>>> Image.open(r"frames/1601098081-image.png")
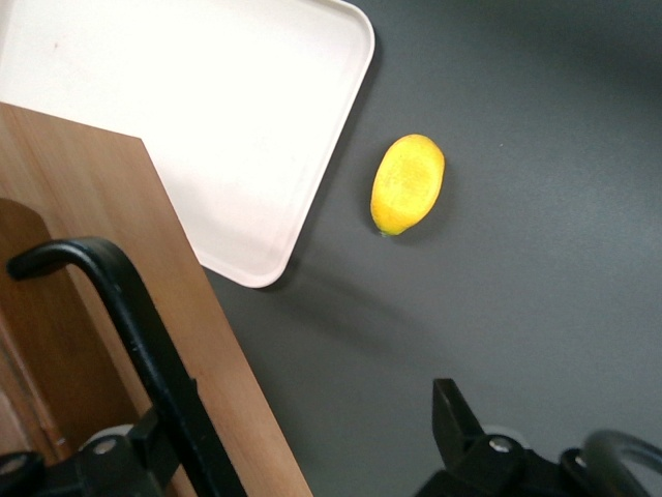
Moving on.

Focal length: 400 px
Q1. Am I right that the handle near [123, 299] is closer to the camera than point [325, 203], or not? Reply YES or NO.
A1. YES

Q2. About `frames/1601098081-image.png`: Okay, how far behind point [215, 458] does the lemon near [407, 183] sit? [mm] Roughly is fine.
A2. approx. 206 millimetres

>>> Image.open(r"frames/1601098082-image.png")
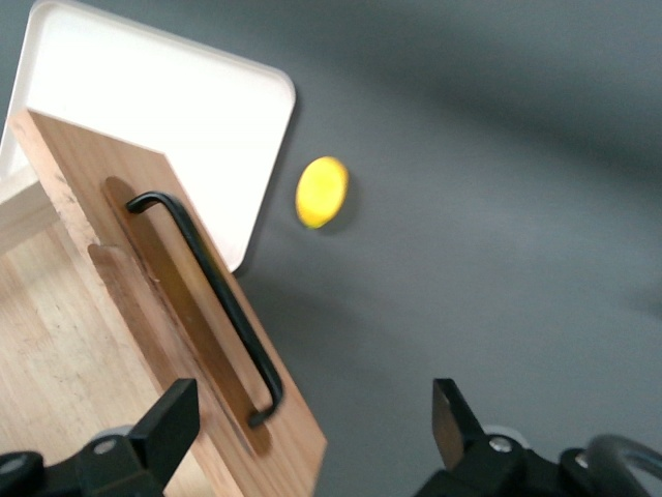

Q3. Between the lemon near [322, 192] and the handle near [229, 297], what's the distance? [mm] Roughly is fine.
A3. approx. 290 millimetres

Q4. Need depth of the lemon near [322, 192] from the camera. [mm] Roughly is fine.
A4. approx. 460 millimetres

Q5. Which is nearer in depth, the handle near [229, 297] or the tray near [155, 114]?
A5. the handle

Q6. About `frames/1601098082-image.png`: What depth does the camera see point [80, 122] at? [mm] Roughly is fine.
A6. approx. 532 millimetres

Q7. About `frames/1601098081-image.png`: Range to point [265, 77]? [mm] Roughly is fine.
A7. approx. 367 millimetres

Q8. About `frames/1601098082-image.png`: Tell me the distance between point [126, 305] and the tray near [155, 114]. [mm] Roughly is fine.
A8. approx. 433 millimetres

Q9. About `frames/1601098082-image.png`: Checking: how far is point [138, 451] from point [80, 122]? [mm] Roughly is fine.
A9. approx. 565 millimetres

